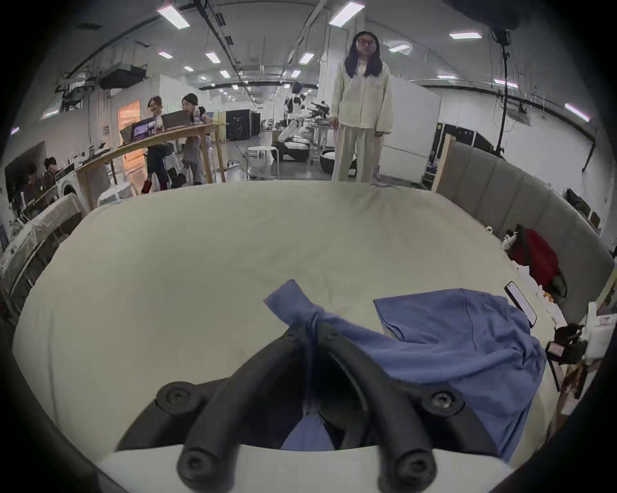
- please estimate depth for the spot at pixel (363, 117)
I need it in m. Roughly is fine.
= 1.04
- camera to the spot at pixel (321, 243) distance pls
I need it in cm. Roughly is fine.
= 40
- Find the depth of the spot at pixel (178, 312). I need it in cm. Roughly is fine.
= 23
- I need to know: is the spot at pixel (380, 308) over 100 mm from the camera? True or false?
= true
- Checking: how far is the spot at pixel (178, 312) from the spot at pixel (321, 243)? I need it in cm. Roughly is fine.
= 31
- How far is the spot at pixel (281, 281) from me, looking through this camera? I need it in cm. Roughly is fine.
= 30
